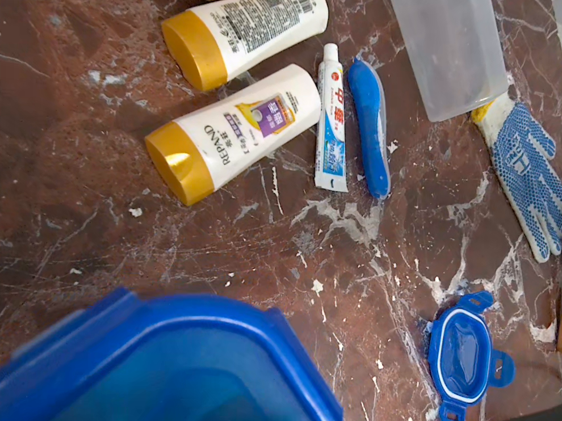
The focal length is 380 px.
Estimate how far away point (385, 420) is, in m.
0.304
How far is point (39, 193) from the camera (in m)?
0.193
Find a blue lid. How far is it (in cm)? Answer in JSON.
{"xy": [470, 366], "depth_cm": 36.7}
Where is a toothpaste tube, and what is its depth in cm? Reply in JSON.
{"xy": [330, 177], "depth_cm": 29.0}
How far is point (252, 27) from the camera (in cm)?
24.4
